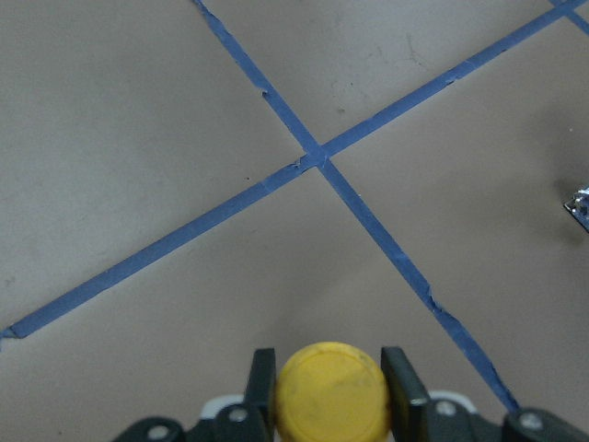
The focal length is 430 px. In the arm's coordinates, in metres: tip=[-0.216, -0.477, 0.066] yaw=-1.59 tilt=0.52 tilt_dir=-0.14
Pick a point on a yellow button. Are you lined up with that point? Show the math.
Yellow button: at (332, 393)
Where the gripper would land: (328, 378)
Error right in the picture ≈ -0.002 m
Error up in the picture ≈ -0.006 m
Picture right, in the arm's axes = (cos(yaw), sin(yaw)) = (cos(-1.59), sin(-1.59)) = (-0.019, -1.000)
Picture up, in the arm's axes = (-sin(yaw), cos(yaw)) = (1.000, -0.019)
Move = error right × picture right + error up × picture up = -0.002 × (-0.019, -1.000) + (-0.006) × (1.000, -0.019) = (-0.006, 0.002) m
Target = tip + move = (-0.216, -0.477) + (-0.006, 0.002) = (-0.222, -0.475) m
Length of the move = √((-0.006)² + 0.002²) = 0.006 m
Lined up (within 0.02 m)? 0.006 < 0.02, so yes
